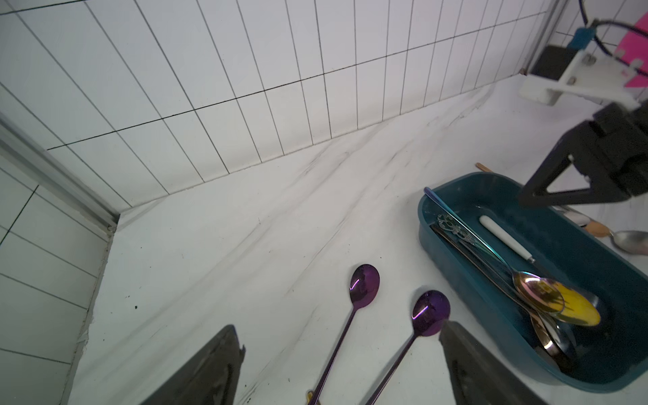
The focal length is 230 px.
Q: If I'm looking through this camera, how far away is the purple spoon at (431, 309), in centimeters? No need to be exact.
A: Looks like 27 centimeters.
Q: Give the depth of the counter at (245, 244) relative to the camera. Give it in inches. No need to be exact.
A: 15 inches, roughly.
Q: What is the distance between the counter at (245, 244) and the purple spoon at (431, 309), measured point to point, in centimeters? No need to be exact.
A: I get 29 centimeters.
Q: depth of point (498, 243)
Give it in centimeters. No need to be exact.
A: Point (498, 243) sits about 33 centimeters away.
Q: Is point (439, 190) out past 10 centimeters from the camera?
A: yep
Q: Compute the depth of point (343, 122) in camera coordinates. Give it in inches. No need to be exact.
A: Roughly 22 inches.
